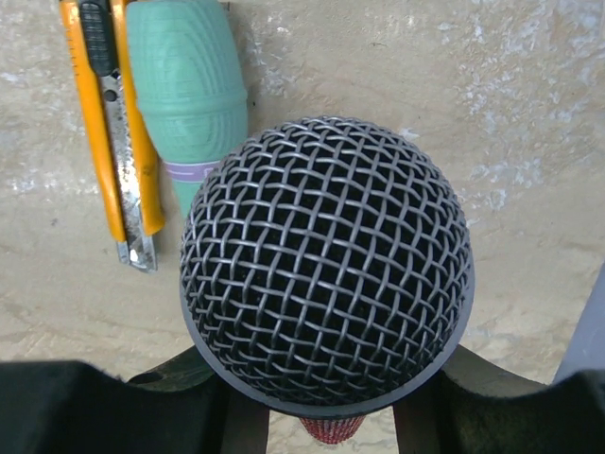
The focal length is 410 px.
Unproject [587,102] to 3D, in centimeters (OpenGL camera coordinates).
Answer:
(14.2, 6.2, -19.1)

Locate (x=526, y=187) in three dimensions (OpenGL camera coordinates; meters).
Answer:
(0.121, 0.021, -0.213)

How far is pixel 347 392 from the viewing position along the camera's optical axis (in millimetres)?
74

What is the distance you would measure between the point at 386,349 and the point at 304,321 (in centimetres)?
1.5

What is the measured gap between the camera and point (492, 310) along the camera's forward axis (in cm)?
24.9

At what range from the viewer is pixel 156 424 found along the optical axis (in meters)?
0.048

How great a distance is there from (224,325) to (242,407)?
0.057ft

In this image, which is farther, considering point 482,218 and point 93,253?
point 93,253

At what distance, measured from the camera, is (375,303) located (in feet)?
0.226

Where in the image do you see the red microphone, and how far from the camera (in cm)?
(327, 260), 6.8 cm

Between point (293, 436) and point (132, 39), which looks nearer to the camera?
point (132, 39)

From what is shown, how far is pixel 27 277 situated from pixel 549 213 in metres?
0.306

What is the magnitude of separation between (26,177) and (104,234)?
1.85 inches

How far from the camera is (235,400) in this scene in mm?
74

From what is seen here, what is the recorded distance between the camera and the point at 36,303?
265 millimetres

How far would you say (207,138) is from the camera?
0.170 meters

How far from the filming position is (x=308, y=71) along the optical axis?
0.195m

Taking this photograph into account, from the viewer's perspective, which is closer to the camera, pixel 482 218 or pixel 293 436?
pixel 482 218
